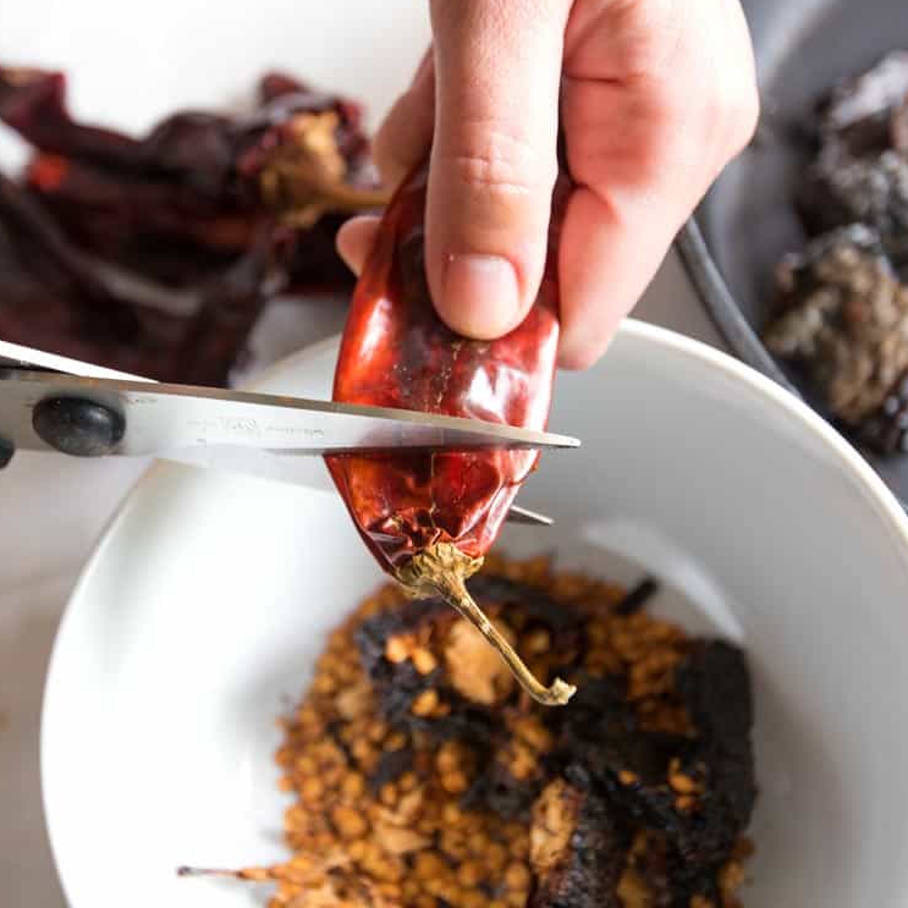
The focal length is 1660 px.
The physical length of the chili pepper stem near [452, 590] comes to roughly 3 centimetres.
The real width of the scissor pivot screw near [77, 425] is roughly 1 centimetre.
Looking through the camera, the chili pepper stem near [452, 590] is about 27 centimetres away.
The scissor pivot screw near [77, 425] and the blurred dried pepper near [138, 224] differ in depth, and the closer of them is the scissor pivot screw.
